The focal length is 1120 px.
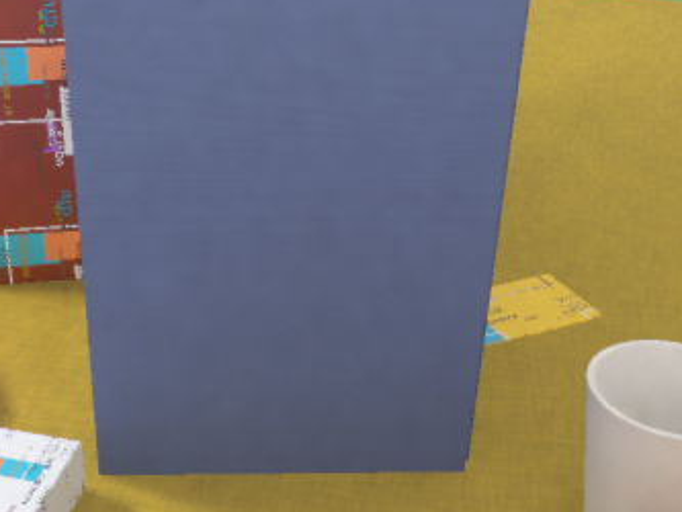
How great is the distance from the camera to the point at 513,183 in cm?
83.1

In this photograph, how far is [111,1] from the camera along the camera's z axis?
1.362ft

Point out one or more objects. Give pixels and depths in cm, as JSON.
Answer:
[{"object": "cup", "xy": [658, 467], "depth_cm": 45.3}, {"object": "card", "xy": [533, 308], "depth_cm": 67.3}]

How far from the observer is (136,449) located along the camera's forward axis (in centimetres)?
51.5

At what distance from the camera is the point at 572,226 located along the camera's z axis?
0.77m

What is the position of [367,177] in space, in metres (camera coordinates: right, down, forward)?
(0.011, -0.032, 0.459)

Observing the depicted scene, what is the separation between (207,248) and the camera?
0.47m

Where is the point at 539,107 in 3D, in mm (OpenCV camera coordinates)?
(168, -126, 969)

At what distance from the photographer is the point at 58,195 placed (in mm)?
650

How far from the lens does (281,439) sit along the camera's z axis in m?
0.52

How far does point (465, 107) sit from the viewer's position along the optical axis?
448mm
